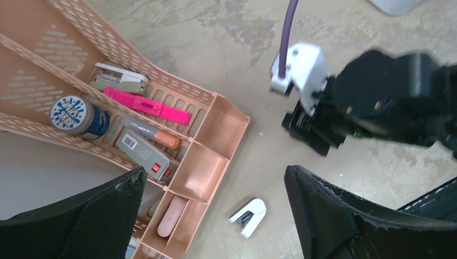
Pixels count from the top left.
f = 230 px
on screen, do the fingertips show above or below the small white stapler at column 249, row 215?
Above
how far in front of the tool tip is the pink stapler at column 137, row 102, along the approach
~23.7cm
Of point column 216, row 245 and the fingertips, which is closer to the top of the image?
The fingertips
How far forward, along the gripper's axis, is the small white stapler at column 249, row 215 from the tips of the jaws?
~7.7cm
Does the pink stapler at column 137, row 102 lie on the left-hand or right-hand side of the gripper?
Left
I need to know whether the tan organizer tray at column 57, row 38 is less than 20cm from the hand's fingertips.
No
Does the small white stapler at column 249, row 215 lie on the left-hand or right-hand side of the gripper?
Right
